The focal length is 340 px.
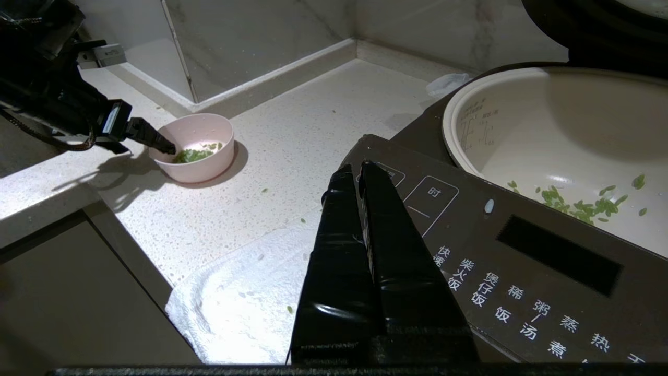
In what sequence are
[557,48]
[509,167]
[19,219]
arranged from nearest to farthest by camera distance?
[509,167]
[19,219]
[557,48]

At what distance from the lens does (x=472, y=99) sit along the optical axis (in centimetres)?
29.5

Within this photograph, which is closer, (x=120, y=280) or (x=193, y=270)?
(x=193, y=270)

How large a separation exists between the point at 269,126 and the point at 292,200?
190mm

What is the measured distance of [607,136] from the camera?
0.33 meters

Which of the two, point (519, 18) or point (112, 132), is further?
point (519, 18)

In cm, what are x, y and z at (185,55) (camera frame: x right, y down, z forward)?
(-22.4, -20.3, 49.8)

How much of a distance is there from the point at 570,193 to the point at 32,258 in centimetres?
71.7

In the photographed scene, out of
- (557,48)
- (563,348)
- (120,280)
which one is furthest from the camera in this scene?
(120,280)

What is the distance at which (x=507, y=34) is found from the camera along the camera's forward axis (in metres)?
0.55

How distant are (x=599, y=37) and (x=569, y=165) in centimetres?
12.5

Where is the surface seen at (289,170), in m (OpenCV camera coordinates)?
(-0.067, -0.029, 0.483)

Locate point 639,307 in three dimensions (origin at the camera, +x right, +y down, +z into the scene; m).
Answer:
(0.107, 0.041, 0.118)

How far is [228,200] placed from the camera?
44.5 cm

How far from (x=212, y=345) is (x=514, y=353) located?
26.7 cm

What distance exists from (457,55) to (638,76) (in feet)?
1.21

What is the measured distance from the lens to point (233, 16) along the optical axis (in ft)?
1.73

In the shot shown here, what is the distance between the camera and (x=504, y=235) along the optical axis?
0.14m

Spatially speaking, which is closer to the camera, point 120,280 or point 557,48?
point 557,48

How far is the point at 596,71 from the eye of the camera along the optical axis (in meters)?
0.30

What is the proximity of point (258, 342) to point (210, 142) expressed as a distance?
1.096 ft

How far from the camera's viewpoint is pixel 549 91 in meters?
0.32

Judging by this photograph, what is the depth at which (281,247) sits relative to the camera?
14.84 inches
